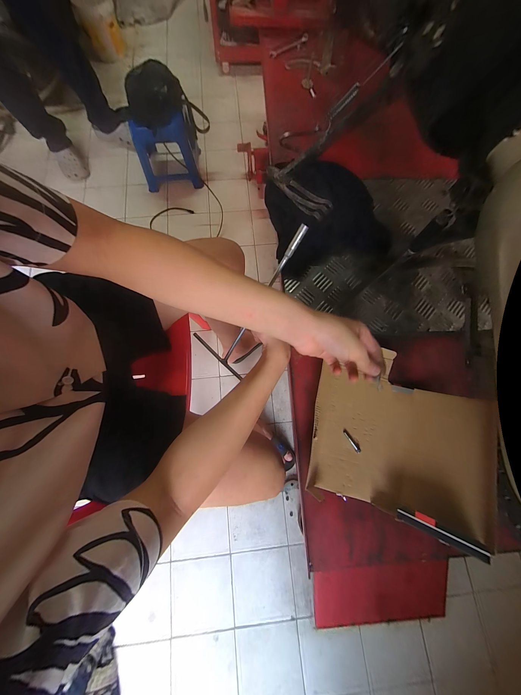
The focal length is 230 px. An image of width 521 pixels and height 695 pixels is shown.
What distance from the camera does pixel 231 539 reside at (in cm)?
75.4

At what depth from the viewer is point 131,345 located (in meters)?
0.501

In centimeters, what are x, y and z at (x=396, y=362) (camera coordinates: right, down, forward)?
(26.6, 3.0, 44.4)

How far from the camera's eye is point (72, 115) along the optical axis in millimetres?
1096

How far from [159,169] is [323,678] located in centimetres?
205.0

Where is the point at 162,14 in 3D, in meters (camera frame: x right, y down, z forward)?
(-0.565, -1.922, 1.305)

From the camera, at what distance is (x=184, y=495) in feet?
0.898

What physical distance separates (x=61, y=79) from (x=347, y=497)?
189.7 centimetres

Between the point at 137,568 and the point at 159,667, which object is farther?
the point at 159,667

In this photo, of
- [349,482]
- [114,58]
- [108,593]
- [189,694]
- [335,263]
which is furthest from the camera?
[114,58]

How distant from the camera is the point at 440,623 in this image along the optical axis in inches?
28.30

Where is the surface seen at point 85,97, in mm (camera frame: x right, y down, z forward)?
(-813, -1161, 1050)

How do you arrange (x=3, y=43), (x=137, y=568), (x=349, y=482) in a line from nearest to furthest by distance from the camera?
(x=137, y=568) → (x=349, y=482) → (x=3, y=43)

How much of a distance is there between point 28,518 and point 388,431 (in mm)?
467

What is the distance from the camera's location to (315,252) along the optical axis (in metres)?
0.484

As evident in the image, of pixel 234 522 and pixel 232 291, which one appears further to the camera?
pixel 234 522

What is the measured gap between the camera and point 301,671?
2.168 ft

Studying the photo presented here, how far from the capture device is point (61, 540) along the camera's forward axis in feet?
0.613

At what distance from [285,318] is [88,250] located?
0.729ft

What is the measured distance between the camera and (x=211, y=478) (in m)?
0.293

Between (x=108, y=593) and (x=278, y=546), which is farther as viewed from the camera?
(x=278, y=546)

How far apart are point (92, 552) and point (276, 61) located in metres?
1.085

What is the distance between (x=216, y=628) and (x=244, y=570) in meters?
0.170
